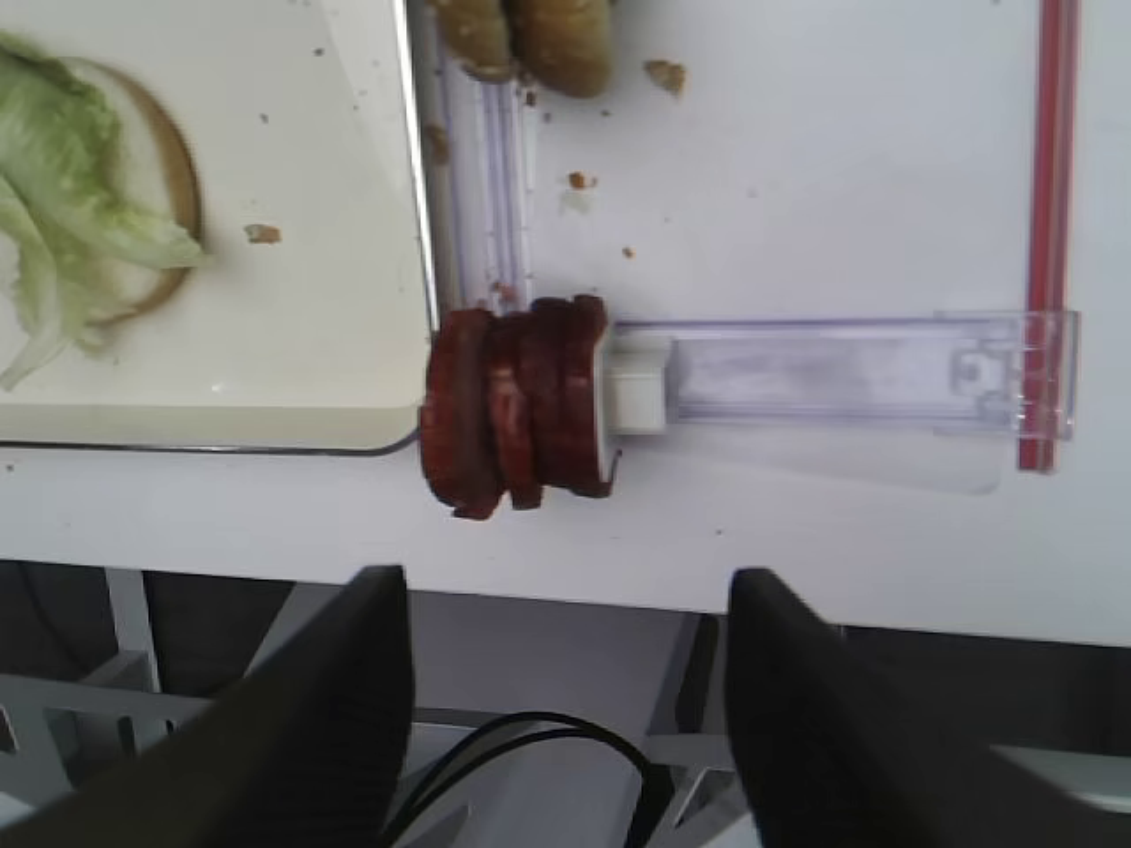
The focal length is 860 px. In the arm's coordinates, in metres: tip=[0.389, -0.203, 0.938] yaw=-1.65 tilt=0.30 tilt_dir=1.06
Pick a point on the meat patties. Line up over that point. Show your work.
Meat patties: pixel (522, 426)
Spot straight below the gripper: (712, 369)
Gap right in the image: about -0.046 m
Gap up in the image: about -0.007 m
Image right, in the arm's axes = (cos(yaw), sin(yaw)) = (cos(-1.65), sin(-1.65)) = (-0.079, -0.997)
Image up, in the arm's axes = (-sin(yaw), cos(yaw)) = (0.997, -0.079)
Move = gap right * image right + gap up * image up = -0.046 * (-0.079, -0.997) + (-0.007) * (0.997, -0.079) = (-0.003, 0.046) m
Goal = tip + move = (0.389, -0.203) + (-0.003, 0.046) = (0.386, -0.157) m
Length of the move = sqrt((-0.003)^2 + 0.046^2) = 0.046 m
Lined up already (within 0.02 m)? 0.046 >= 0.02, so no
